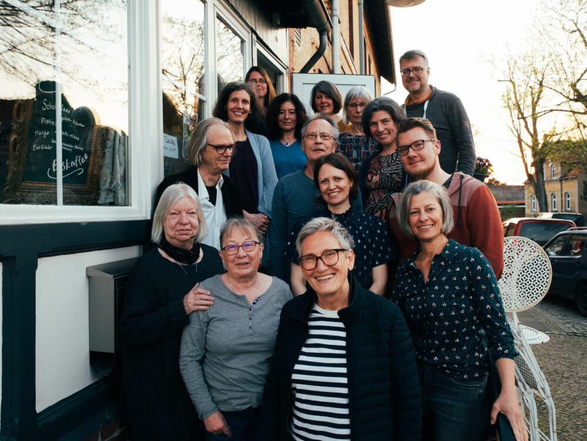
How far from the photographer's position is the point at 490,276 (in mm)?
2006

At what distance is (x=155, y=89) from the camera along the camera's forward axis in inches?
116

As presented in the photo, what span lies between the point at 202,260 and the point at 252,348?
597mm

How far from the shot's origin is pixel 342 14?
12391mm

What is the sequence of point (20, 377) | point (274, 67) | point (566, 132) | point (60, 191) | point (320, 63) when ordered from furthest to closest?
point (566, 132), point (320, 63), point (274, 67), point (60, 191), point (20, 377)

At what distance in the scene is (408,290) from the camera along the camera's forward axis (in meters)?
2.15

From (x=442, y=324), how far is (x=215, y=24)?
3.37 meters

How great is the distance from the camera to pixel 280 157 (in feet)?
12.3

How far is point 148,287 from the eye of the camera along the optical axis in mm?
2238

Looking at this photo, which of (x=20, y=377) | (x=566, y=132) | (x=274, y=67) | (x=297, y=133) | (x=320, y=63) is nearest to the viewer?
(x=20, y=377)

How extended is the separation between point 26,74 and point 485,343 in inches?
93.3

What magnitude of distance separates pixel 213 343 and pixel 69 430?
795 millimetres

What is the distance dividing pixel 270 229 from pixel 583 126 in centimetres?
2440

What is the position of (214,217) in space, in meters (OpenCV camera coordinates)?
(-0.50, -0.02, 2.83)

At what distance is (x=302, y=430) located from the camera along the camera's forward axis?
1.93 metres

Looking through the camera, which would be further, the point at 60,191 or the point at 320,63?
the point at 320,63

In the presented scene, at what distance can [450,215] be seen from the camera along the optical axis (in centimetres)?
218

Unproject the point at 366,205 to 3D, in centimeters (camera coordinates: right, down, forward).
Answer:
(50, -10, 304)

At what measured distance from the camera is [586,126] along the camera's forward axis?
21.9 meters

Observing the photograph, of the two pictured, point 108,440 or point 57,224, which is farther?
point 108,440

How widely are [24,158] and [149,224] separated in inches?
36.7

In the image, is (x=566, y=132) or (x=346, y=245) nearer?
(x=346, y=245)

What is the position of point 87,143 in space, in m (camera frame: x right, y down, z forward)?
(-1.10, -0.41, 2.40)
